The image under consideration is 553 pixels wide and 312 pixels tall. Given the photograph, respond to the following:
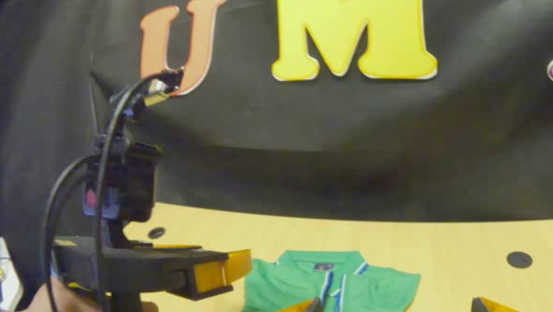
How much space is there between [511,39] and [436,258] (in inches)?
19.33

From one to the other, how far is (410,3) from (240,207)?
2.291 ft

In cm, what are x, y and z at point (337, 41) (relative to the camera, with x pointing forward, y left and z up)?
(54.2, -10.0, 25.1)

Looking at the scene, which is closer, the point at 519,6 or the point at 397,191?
the point at 519,6

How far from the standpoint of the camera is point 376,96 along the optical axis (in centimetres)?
54.8

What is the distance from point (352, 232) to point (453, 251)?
0.725 feet

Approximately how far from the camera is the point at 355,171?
25.03 inches

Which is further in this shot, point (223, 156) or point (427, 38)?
point (223, 156)

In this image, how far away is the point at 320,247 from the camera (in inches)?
22.93

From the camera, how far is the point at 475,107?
1.515ft

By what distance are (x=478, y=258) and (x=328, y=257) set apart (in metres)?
0.290

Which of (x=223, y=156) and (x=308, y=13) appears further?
(x=223, y=156)

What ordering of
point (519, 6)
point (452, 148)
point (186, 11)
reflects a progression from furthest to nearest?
1. point (186, 11)
2. point (452, 148)
3. point (519, 6)

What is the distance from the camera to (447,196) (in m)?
0.564

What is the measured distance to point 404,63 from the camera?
1.616 feet

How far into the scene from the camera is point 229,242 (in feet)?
2.132

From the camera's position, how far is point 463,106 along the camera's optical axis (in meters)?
0.473

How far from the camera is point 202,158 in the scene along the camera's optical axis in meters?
0.821

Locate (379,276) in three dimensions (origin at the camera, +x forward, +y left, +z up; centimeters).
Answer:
(46.2, -16.5, -23.9)

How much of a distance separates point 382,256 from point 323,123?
0.329 metres

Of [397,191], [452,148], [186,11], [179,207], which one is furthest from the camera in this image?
[179,207]

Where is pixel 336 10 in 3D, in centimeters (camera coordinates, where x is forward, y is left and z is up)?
(52.1, -8.8, 32.0)

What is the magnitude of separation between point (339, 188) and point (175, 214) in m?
0.475
